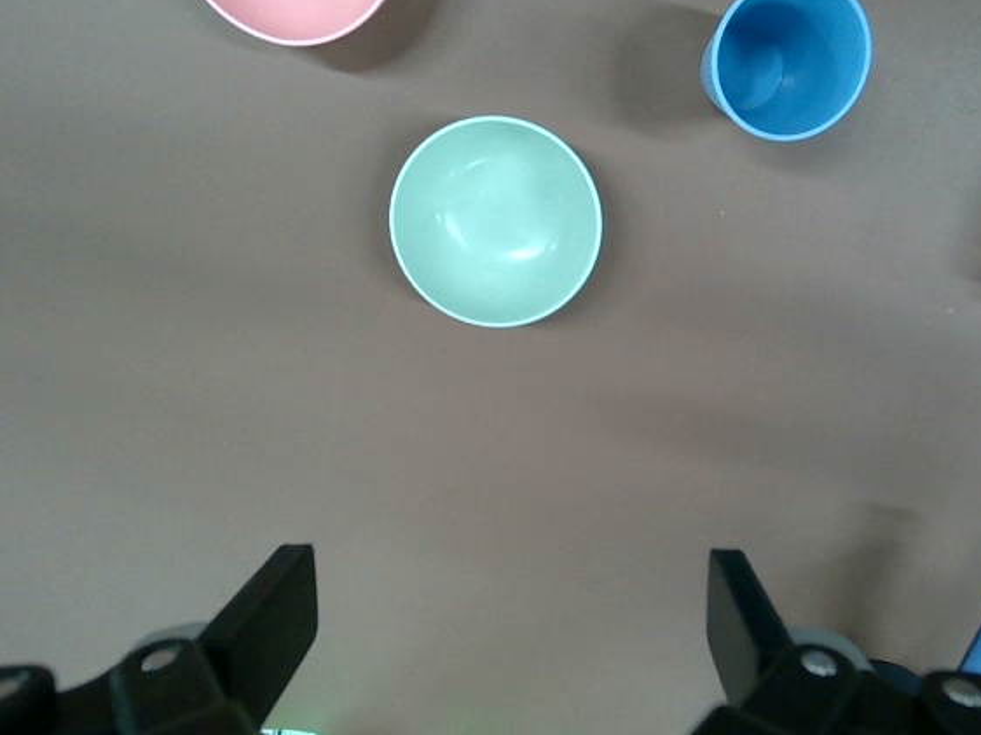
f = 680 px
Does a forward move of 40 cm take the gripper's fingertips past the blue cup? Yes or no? Yes
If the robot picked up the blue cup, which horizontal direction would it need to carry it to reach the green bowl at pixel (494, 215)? Left
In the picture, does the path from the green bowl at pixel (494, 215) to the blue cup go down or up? Up
